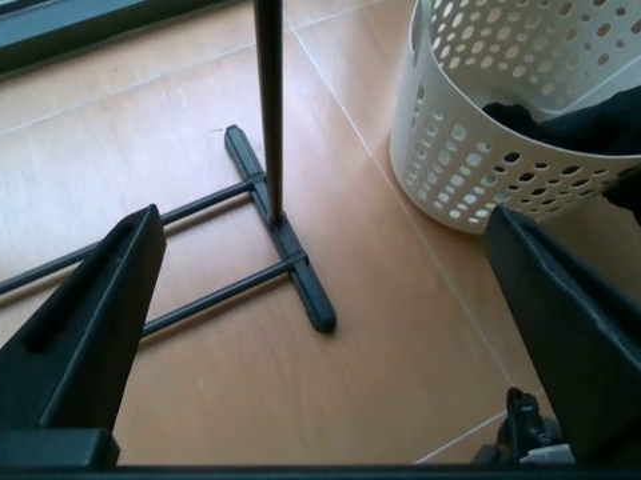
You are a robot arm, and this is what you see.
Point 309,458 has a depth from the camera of 66.4 centimetres.
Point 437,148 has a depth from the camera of 63.9 centimetres.
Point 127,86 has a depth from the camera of 88.8 centimetres.
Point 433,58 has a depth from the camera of 53.0 centimetres.
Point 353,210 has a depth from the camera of 84.3 centimetres.
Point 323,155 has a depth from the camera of 88.0 centimetres.
